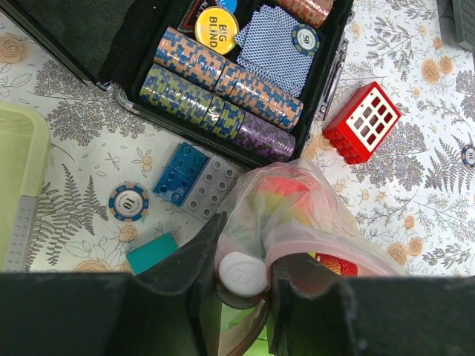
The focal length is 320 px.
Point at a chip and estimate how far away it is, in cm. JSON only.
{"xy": [129, 200], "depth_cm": 33.6}
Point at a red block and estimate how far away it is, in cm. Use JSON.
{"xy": [356, 131], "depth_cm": 41.3}
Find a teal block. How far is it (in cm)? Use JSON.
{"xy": [151, 252], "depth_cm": 33.5}
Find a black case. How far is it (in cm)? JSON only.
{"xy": [99, 35], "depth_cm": 28.1}
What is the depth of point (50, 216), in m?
0.311
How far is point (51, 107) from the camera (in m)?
0.316
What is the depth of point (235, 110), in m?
0.339
